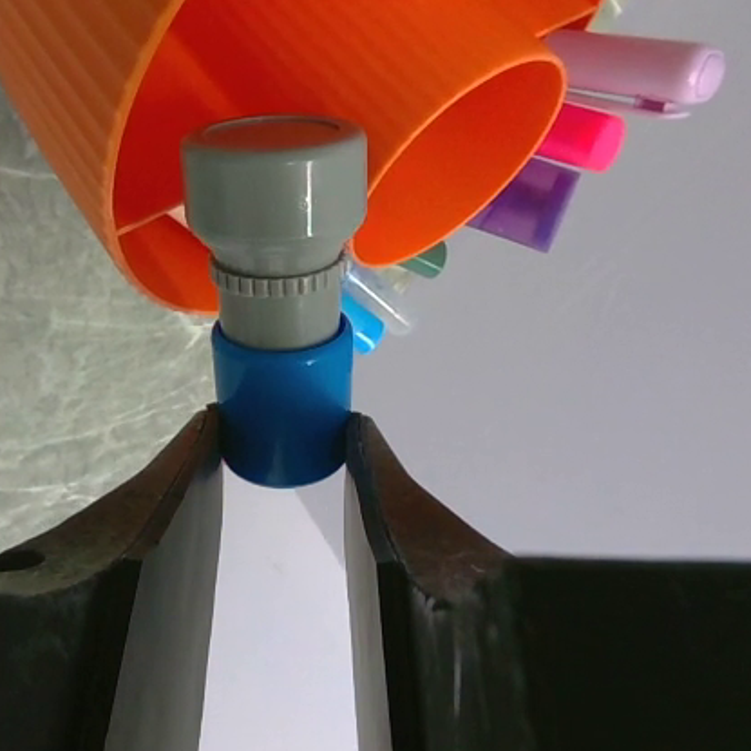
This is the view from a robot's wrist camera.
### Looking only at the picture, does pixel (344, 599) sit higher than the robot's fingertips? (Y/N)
N

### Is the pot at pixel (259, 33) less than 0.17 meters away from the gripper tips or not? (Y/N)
Y

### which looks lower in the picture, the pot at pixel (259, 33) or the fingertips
the fingertips

